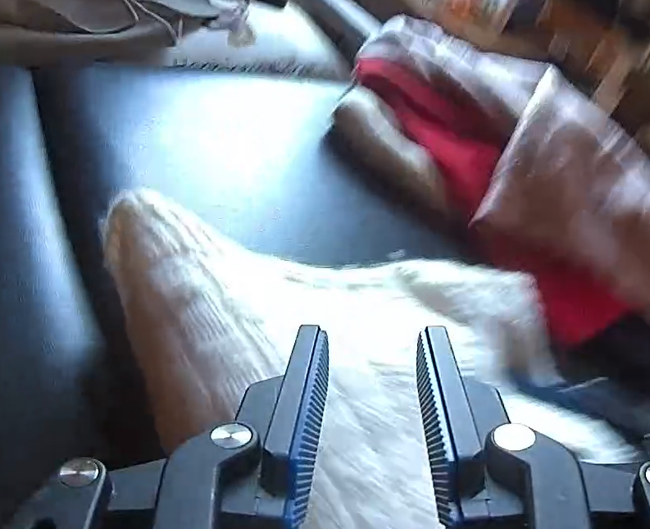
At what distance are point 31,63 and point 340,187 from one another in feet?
1.536

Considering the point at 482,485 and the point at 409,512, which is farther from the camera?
the point at 409,512

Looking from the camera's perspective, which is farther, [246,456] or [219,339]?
[219,339]

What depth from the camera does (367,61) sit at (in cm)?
55.6

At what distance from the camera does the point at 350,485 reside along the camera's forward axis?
170 millimetres

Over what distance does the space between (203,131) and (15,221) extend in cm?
19.6

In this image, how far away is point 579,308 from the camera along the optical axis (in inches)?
17.53

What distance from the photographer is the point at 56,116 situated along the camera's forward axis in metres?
0.349

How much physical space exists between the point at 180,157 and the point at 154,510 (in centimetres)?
34.9

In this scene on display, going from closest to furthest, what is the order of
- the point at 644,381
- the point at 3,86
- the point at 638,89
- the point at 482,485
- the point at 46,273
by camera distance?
the point at 482,485
the point at 46,273
the point at 3,86
the point at 644,381
the point at 638,89

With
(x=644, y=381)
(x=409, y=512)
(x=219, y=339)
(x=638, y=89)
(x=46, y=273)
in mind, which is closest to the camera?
(x=409, y=512)

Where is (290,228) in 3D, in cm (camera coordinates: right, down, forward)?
(-2.7, -2.8, 38.6)

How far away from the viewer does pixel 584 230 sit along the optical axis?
1.512 feet

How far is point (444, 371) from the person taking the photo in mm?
101

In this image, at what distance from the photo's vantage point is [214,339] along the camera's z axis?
0.658 feet

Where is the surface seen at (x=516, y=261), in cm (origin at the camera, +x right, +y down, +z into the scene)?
(19.0, 0.0, 47.4)

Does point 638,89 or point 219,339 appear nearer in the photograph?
point 219,339

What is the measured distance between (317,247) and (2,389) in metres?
0.250

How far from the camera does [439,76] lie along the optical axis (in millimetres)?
547

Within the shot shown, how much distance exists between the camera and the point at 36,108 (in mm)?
344

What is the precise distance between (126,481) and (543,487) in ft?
0.217

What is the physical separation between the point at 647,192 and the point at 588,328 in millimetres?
166

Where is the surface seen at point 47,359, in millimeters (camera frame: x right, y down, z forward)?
(-144, 53, 230)
